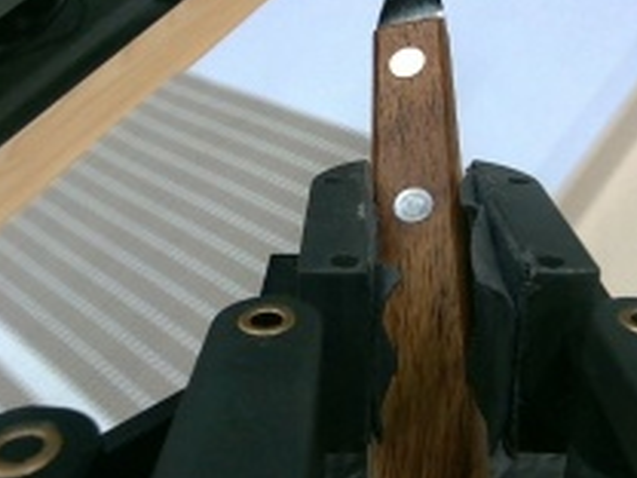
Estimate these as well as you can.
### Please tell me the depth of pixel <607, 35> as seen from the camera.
Roughly 11.2 in from the viewpoint.

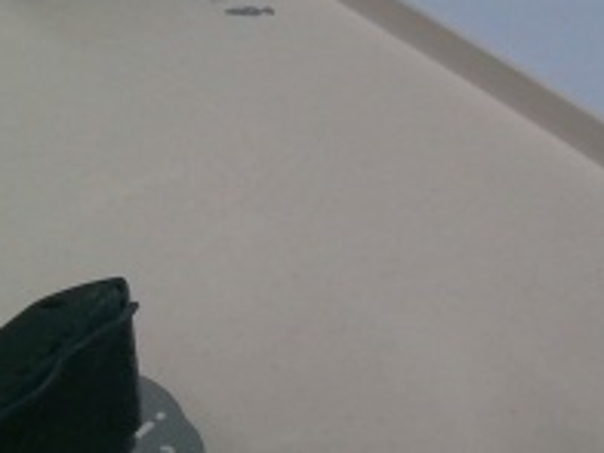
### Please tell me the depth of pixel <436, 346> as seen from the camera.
Roughly 6.4 in from the viewpoint.

